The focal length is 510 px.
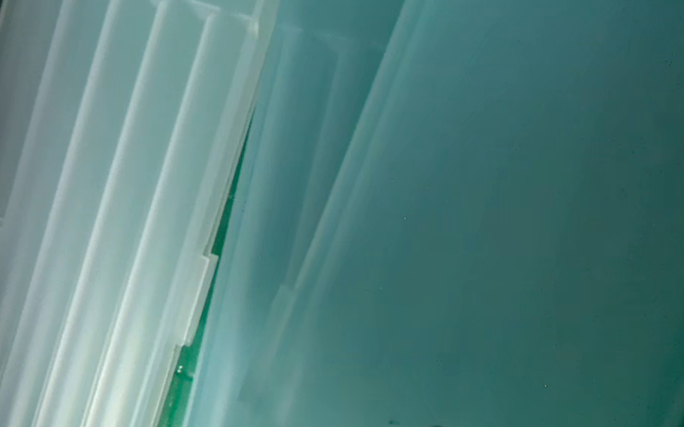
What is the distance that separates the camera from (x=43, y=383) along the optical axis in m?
0.131

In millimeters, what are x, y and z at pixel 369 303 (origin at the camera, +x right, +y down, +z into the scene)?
(4, 17, 110)

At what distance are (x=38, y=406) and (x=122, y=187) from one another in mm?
62

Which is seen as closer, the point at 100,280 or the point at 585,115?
the point at 585,115

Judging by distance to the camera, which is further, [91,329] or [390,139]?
[91,329]

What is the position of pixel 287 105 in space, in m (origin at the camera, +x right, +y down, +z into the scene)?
(-0.014, -0.025, 0.121)

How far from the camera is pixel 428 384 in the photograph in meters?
0.112

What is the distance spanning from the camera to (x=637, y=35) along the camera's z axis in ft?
0.354

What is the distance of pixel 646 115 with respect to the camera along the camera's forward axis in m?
0.109

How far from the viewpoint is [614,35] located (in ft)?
0.354

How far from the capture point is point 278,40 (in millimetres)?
121

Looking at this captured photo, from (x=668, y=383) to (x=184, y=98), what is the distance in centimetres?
11.8

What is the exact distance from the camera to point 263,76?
122mm

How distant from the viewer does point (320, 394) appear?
11.1 centimetres

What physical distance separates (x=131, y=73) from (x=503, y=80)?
0.295ft

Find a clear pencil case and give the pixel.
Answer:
(117, 117)

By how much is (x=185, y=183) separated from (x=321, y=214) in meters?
0.038

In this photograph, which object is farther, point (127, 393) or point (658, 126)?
point (127, 393)
